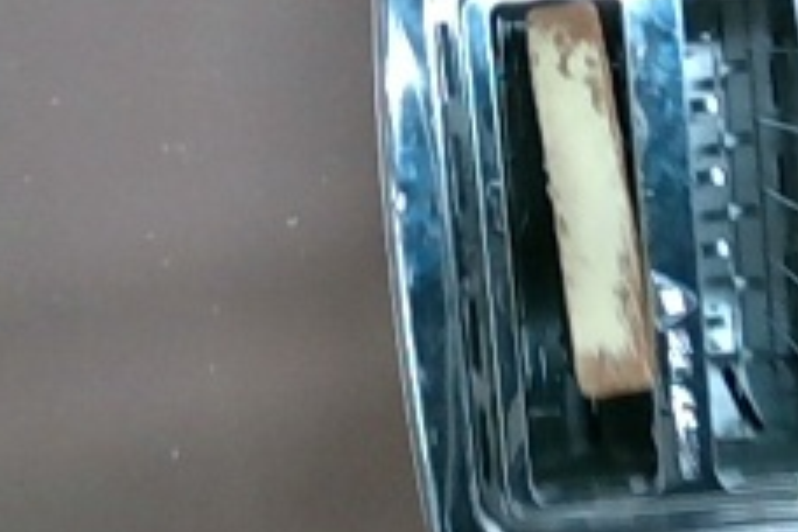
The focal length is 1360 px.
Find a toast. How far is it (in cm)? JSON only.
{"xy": [593, 243], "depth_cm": 36.6}
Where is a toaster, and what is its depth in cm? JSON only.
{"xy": [663, 271], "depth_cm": 37.5}
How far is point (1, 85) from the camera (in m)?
0.557
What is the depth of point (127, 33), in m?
0.554
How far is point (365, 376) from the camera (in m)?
0.561
